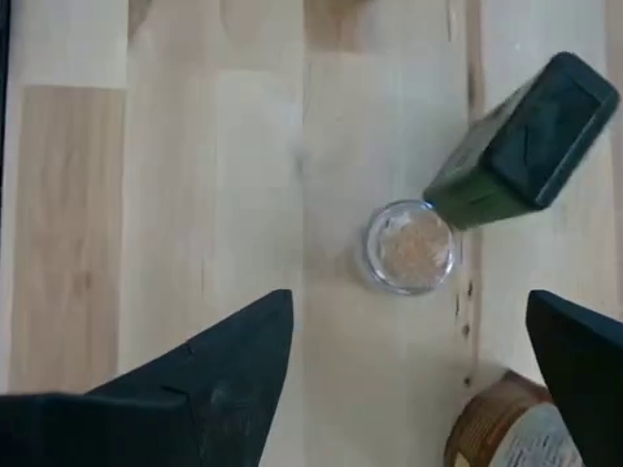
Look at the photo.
how far do my fingers have to go to hit the dark green tin at [528, 138], each way
Answer in mm.
Right 45 mm, up 36 mm and forward 55 mm
